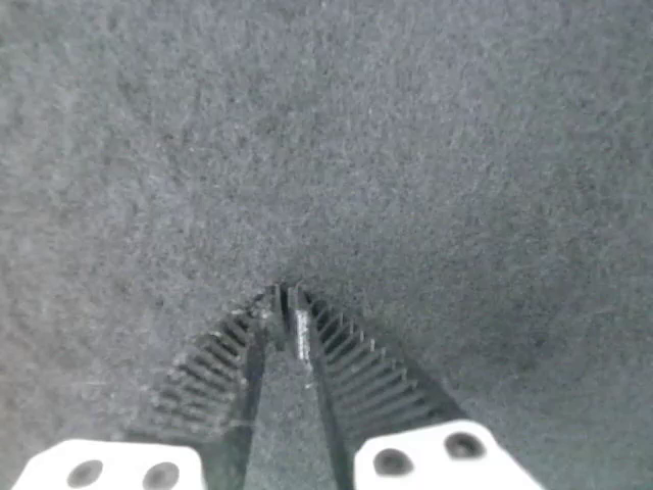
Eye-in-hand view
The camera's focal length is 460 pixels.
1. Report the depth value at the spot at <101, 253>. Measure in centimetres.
12.0 centimetres.
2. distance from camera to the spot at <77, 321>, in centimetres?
12.4 centimetres.
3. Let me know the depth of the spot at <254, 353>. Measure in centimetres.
10.5 centimetres.
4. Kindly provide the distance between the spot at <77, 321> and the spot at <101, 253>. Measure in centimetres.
2.1 centimetres.
